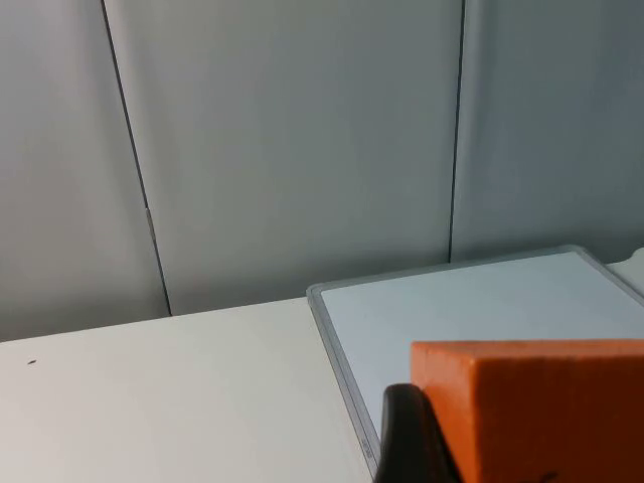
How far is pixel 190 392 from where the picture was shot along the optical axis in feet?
2.193

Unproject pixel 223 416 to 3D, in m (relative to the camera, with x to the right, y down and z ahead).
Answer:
(-0.104, 0.167, 0.634)

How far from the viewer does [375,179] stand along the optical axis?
2.661ft

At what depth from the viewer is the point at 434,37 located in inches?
28.84

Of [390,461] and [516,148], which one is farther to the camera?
[516,148]

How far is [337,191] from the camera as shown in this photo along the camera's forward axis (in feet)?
2.660

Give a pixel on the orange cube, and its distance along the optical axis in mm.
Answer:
(533, 404), 93 mm

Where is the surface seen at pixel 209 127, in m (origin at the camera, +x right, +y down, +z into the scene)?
(-0.139, -0.151, 0.743)

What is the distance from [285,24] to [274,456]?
0.463 metres

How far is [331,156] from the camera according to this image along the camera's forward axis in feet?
2.578

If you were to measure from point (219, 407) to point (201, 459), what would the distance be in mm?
71

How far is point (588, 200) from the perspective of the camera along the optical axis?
0.880 m

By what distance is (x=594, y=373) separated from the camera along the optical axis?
0.303 feet

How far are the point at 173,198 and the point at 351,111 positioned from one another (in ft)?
0.817

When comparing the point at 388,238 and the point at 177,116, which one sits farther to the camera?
the point at 388,238

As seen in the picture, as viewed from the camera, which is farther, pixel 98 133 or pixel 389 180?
pixel 389 180

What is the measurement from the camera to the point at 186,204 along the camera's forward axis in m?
0.787

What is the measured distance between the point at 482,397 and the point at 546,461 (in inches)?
0.51
